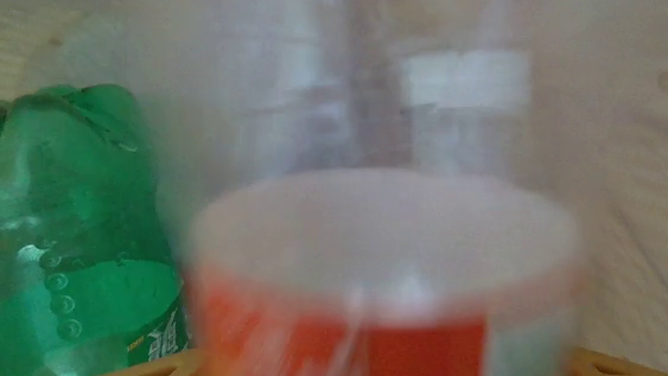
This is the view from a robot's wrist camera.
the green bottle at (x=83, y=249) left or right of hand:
Left.
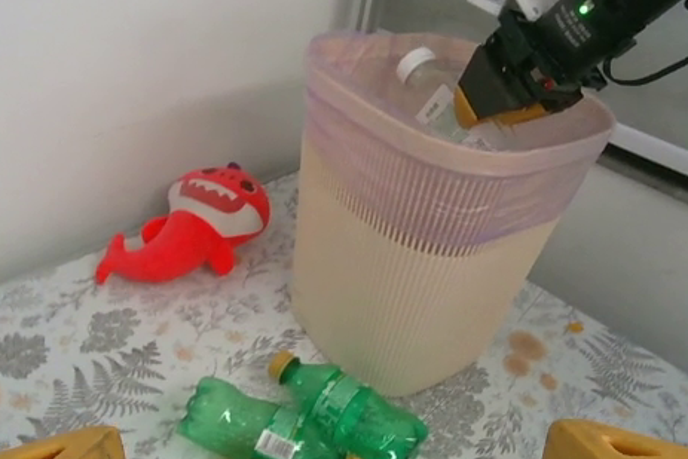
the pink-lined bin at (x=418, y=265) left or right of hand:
Right.
